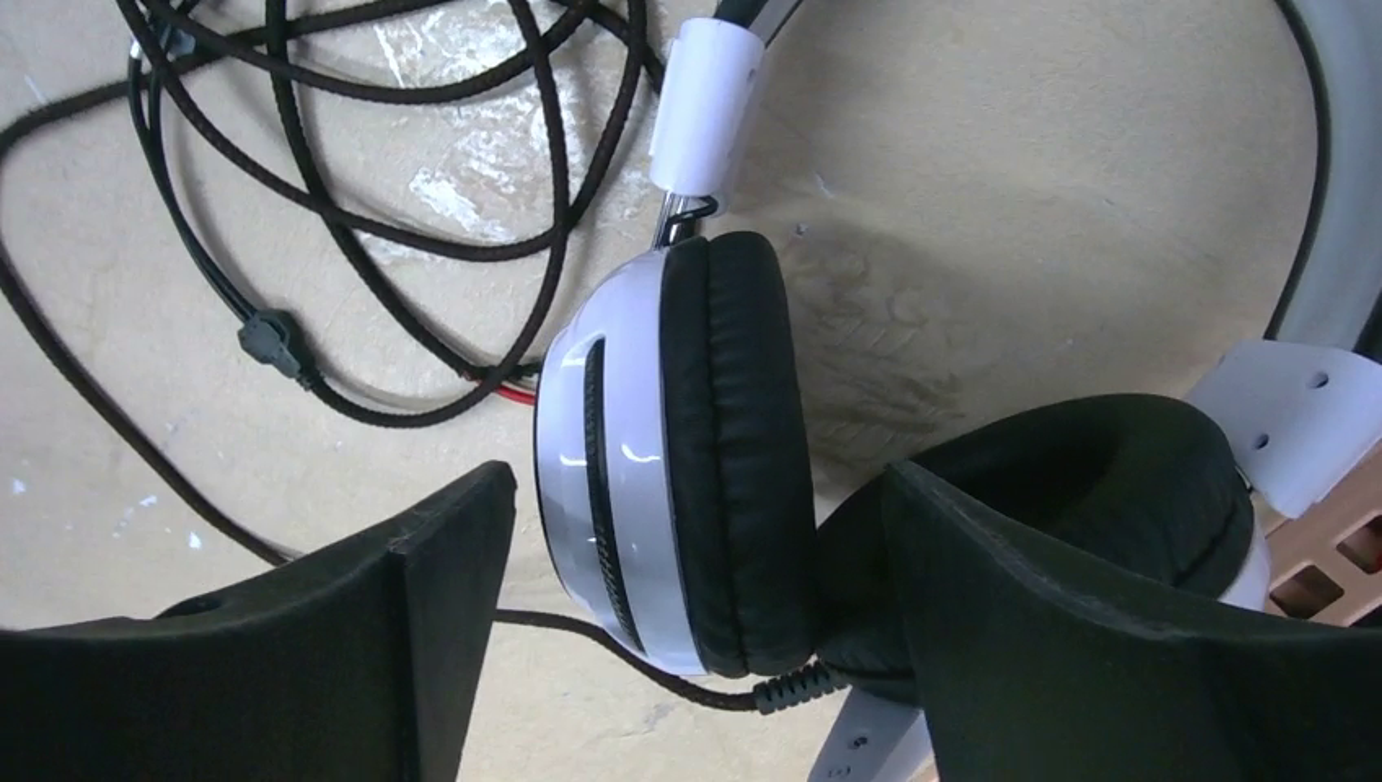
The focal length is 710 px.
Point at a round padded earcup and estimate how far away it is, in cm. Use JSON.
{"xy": [732, 399], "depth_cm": 12.3}
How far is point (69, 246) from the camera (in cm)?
22.6
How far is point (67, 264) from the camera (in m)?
0.229
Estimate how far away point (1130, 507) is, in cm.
12.8
